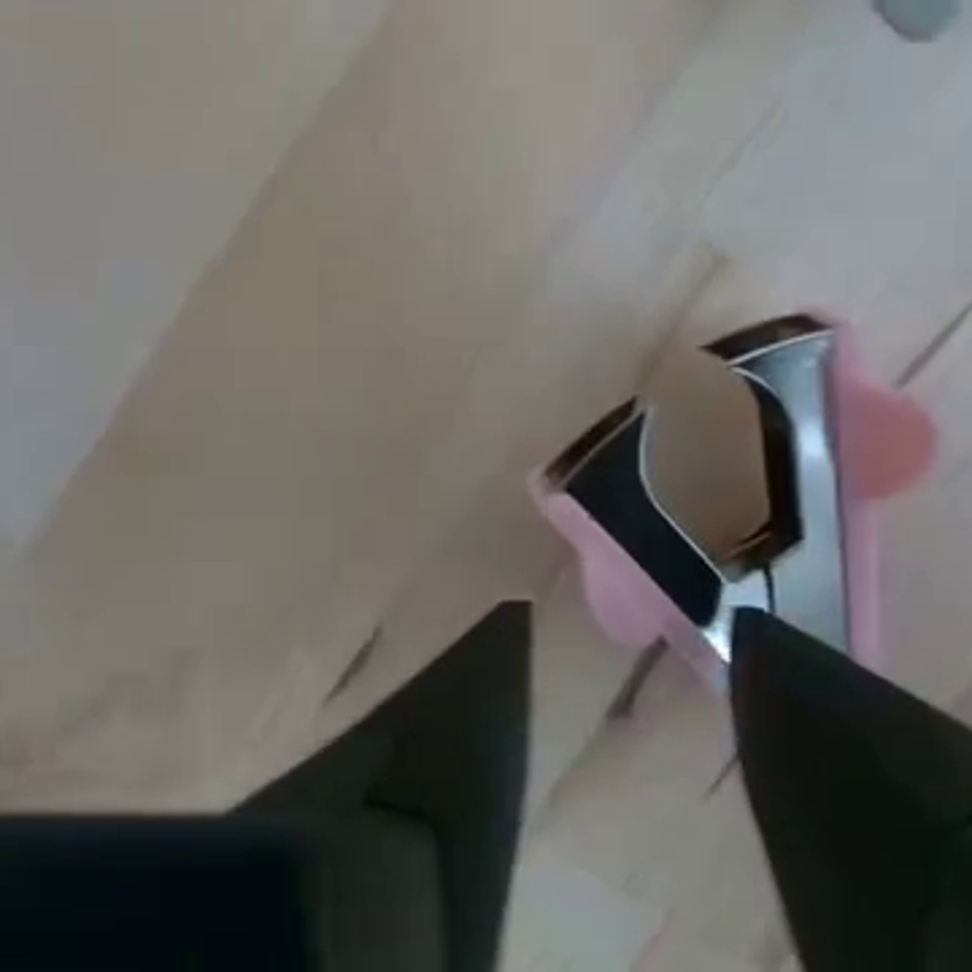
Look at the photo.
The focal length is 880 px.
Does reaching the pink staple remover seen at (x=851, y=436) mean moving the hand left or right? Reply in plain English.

Hmm, right.

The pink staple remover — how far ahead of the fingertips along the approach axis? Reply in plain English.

I'd say 0.012 meters.

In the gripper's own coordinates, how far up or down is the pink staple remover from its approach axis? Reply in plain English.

It's 0.023 meters up.

